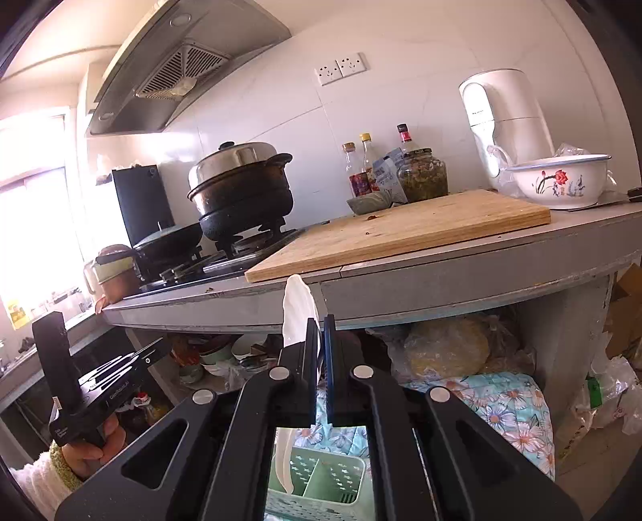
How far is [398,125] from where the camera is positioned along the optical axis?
0.65 meters

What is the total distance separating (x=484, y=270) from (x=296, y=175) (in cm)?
76.2

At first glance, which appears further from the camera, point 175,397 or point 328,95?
point 175,397

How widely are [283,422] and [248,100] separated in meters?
1.07

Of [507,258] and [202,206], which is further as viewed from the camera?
[202,206]

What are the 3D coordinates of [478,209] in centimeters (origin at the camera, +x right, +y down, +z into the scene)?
(23.3, -8.0, 29.7)

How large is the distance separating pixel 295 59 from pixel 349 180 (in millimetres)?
538

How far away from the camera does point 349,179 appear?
31.41 inches

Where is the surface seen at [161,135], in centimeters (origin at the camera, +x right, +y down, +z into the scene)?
(-87.6, -72.4, 103.2)

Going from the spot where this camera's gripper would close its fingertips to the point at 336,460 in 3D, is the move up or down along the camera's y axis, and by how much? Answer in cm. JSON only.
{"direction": "down", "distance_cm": 17.2}

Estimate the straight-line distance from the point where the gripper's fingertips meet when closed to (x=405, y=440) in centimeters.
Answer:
8.4

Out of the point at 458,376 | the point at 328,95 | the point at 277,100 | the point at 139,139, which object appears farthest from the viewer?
the point at 139,139

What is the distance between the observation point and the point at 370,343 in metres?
0.69

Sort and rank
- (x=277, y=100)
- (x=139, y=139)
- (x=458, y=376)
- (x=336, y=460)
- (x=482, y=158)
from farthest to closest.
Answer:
(x=139, y=139) → (x=277, y=100) → (x=482, y=158) → (x=458, y=376) → (x=336, y=460)

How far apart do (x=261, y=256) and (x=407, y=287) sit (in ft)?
1.18

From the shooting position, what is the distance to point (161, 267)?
0.79 meters

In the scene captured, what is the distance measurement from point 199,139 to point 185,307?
90.0 centimetres

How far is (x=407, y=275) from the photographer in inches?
10.61

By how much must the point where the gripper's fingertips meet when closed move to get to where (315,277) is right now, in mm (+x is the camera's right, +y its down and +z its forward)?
(-5, -21, 184)

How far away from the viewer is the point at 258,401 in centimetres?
6.4

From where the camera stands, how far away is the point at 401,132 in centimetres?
65.0

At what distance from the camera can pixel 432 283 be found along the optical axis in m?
0.26

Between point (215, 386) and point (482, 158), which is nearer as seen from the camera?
point (482, 158)

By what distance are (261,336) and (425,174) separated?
2.331ft

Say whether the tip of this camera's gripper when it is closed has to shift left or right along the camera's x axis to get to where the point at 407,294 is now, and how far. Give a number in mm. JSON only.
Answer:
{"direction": "right", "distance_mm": 104}

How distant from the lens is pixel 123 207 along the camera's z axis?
0.89 m

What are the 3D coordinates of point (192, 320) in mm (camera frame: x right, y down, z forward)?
(-260, 114, 455)
